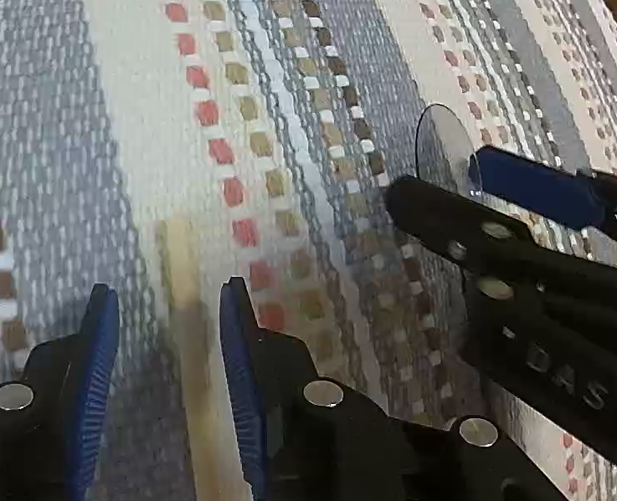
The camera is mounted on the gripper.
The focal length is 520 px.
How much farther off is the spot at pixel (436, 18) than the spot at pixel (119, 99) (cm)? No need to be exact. 8 centimetres
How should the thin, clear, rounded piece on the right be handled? Hold it gently by its edges so it doesn't get smudged or bent.
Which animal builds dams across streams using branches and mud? Beavers build dams across streams using branches and mud.
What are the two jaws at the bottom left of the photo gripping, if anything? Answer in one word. Nothing
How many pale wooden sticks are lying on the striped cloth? There is one pale wooden stick on the cloth.
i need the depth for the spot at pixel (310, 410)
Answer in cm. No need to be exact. 8 centimetres
